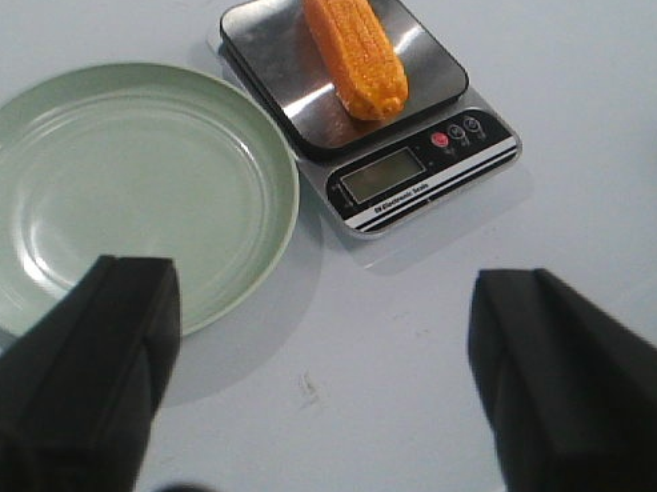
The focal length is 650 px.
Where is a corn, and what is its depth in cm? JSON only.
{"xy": [363, 63], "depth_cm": 39.9}
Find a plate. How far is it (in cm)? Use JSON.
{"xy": [140, 160], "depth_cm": 41.6}
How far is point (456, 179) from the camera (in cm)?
42.0
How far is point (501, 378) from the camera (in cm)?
9.6
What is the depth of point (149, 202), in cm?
39.9
